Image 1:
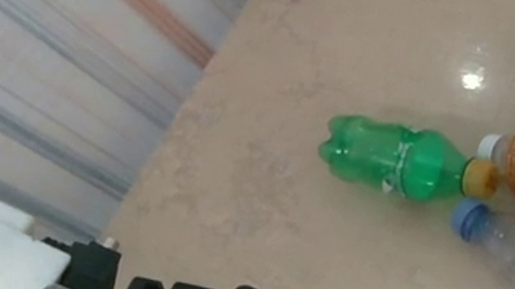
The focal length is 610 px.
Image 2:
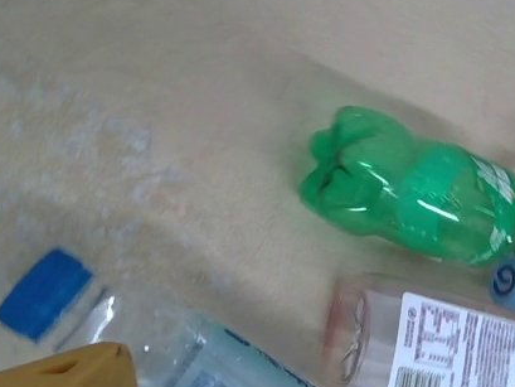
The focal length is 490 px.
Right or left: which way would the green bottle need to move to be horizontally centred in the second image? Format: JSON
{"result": "left"}

